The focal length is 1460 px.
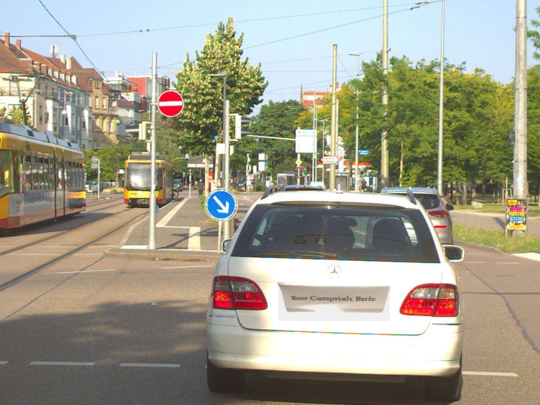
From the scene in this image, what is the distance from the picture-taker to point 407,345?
9.05 metres

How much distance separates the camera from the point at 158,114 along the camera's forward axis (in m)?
33.5

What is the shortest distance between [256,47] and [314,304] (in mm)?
38482

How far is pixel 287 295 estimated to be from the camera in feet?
29.8

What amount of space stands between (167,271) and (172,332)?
10345 mm

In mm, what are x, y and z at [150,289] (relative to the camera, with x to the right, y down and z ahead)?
(-1698, 1233, 20745)

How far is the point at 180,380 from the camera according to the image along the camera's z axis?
11.1 meters

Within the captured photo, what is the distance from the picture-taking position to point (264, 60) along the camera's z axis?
1838 inches

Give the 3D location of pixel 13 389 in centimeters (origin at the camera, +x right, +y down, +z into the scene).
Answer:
(-183, 133, 1045)

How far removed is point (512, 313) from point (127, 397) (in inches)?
362

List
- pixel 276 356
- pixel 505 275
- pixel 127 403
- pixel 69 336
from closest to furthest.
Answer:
pixel 276 356, pixel 127 403, pixel 69 336, pixel 505 275

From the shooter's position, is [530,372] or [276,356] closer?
[276,356]

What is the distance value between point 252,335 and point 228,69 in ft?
124

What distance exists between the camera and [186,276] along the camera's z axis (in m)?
23.9

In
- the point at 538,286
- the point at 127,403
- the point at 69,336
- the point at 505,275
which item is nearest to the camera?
the point at 127,403

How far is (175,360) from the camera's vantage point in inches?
490

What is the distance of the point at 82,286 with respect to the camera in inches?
838

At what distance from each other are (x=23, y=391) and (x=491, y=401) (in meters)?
3.34

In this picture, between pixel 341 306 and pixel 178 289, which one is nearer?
pixel 341 306

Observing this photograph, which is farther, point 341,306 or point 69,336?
point 69,336

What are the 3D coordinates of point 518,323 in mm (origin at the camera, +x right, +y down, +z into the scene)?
(2907, 1402, 17024)

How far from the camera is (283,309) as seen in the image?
29.9ft

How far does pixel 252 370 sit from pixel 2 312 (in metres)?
8.03
